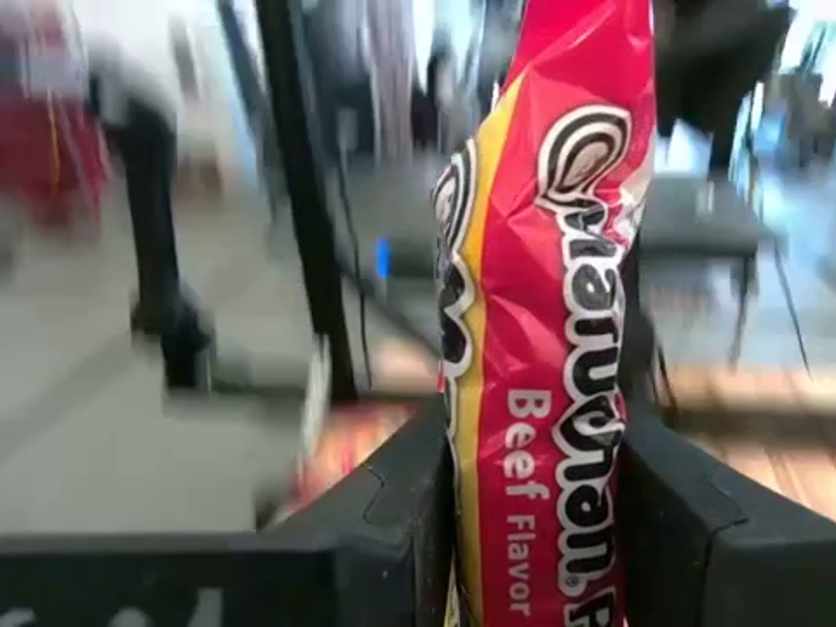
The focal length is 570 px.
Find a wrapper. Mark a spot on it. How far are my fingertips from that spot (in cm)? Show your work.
Where the fingertips would meet: pixel (530, 414), depth ~ 10.9 cm
Wrapper: pixel (551, 331), depth ~ 8.2 cm
Forward = object depth - fingertip depth = 8.2 - 10.9 = -2.7 cm
Right of the fingertips ~ 0.0 cm
Down from the fingertips ~ -1.7 cm
Total distance = sqrt(forward**2 + right**2 + down**2) = sqrt((-2.7)**2 + 0.0**2 + (-1.7)**2) = 3.2 cm
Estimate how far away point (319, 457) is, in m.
0.688
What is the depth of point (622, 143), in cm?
8.4
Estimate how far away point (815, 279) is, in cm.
327.0
